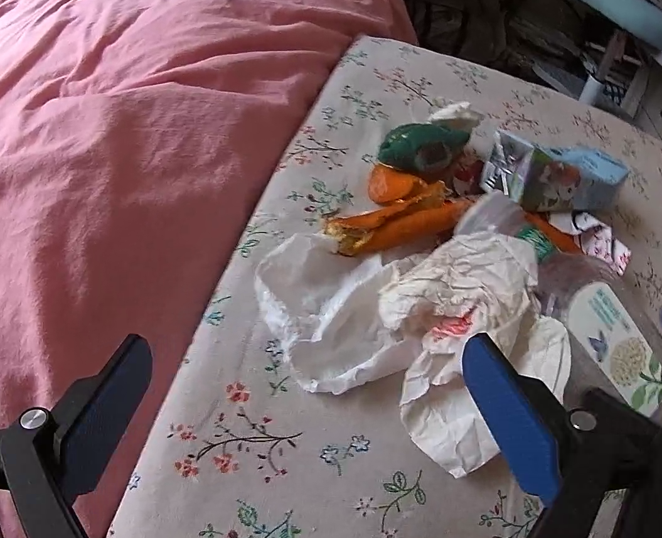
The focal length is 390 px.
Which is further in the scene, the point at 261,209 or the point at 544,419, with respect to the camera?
the point at 261,209

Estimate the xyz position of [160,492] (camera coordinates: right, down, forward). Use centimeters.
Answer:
(-7.5, 10.5, 14.4)

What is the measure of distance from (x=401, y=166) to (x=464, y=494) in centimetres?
19.4

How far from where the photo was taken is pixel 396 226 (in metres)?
0.214

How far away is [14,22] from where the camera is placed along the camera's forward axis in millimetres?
338

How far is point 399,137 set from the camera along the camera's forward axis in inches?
9.51

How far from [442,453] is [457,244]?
0.329 feet

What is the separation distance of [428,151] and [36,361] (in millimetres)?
254

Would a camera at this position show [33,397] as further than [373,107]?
No

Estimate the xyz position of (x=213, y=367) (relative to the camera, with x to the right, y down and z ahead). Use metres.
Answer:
(-0.057, 0.050, 0.182)

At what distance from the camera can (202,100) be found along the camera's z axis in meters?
0.249

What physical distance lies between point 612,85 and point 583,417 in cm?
143.3

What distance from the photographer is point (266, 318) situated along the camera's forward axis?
19.4cm

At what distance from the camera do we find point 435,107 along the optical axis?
1.058 feet

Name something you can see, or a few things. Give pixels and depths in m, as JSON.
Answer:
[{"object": "floral-covered table", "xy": [307, 479], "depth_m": 0.158}, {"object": "blue carton", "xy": [565, 175], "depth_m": 0.206}, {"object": "green wrapper", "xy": [424, 144], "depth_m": 0.233}, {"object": "pink duvet", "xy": [56, 134], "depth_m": 0.197}]

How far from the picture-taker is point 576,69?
1.056 m

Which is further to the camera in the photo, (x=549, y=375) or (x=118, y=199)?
(x=118, y=199)

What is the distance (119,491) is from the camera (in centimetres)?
14.5
